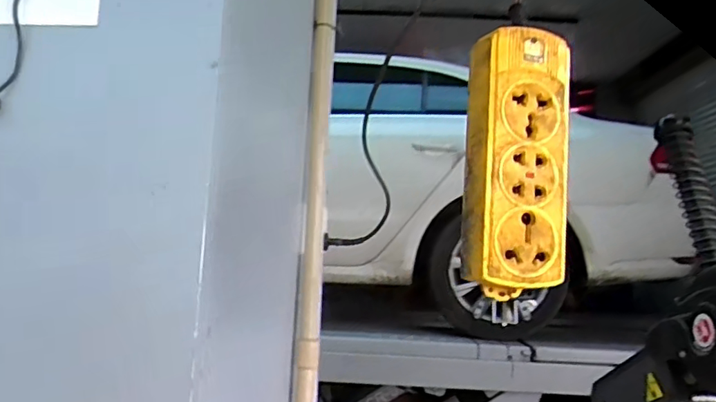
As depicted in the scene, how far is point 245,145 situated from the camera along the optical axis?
855 mm

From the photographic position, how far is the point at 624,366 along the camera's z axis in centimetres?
111.9

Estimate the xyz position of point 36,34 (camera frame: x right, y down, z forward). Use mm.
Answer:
(-242, -126, 419)

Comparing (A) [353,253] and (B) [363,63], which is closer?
(B) [363,63]

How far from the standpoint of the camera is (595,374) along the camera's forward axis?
6.793 ft

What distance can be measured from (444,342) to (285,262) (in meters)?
1.76

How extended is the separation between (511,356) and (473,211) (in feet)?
6.88

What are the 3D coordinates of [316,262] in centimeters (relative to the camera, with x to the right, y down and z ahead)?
(-6.2, 9.3, 83.6)

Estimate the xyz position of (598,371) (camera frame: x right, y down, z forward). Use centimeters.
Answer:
(88.8, 63.3, 205.8)

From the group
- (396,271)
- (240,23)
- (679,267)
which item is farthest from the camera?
(396,271)

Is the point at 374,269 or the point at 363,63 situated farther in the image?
the point at 374,269

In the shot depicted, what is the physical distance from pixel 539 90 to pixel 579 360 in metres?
2.04

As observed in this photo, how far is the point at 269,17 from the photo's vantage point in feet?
2.79

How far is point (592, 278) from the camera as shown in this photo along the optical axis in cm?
259.5

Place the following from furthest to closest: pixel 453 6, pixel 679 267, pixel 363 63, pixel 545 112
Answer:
pixel 679 267, pixel 363 63, pixel 453 6, pixel 545 112

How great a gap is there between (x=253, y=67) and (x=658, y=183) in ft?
5.66

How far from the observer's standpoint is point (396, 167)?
218.0 centimetres

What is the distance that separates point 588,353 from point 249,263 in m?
1.79

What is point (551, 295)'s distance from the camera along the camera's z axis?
7.593ft

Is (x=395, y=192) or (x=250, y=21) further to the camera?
(x=395, y=192)

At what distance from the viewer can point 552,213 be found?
38.3cm

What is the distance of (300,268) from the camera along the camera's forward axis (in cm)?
85.0

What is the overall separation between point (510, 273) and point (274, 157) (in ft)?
1.81
